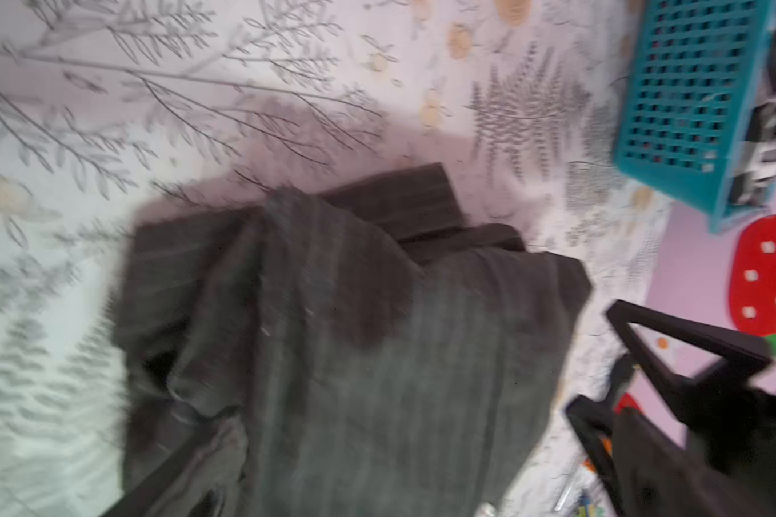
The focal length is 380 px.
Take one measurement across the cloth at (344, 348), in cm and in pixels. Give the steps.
Actual size ~ 19.8 cm
Endpoints: (123, 348), (567, 348)
Size in the image = 567 - 123 = 444 px
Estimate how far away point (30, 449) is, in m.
0.133
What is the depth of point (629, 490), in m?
0.089
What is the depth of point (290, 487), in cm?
14.1
